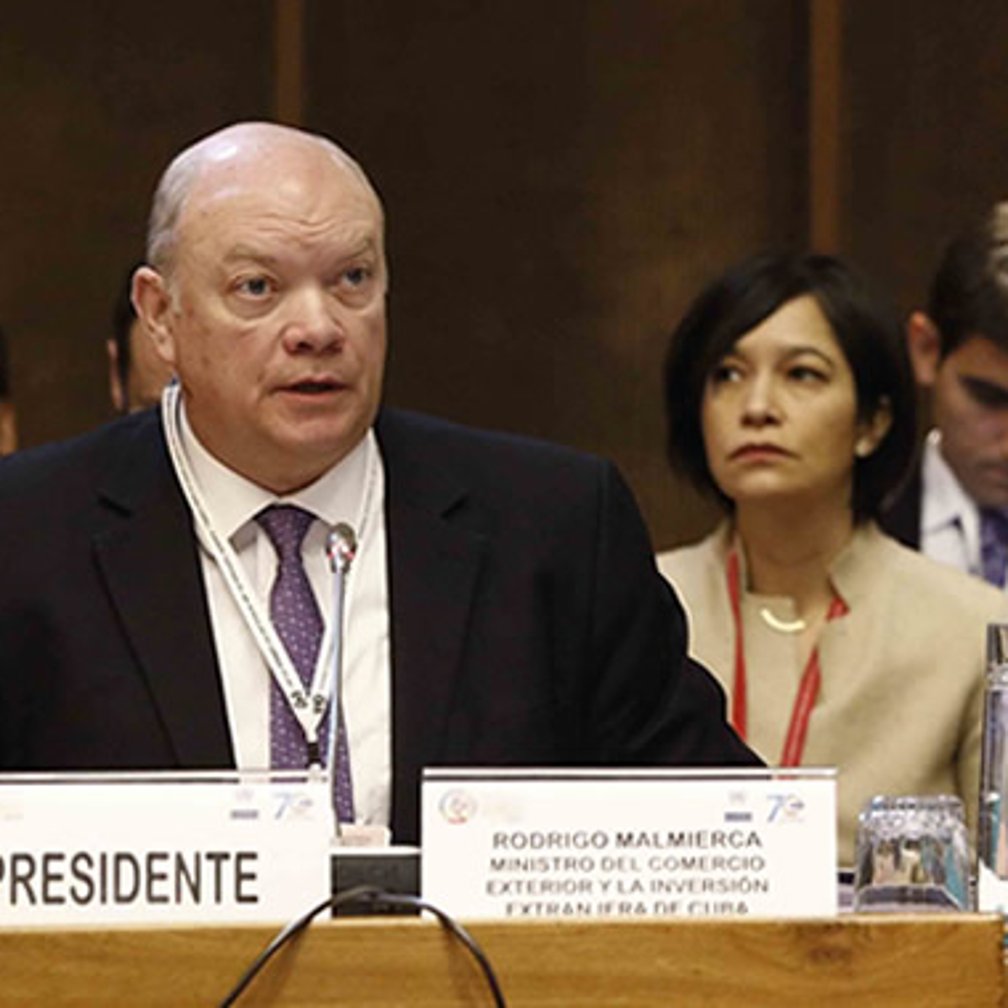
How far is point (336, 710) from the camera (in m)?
4.609
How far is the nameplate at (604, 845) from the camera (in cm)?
377.1
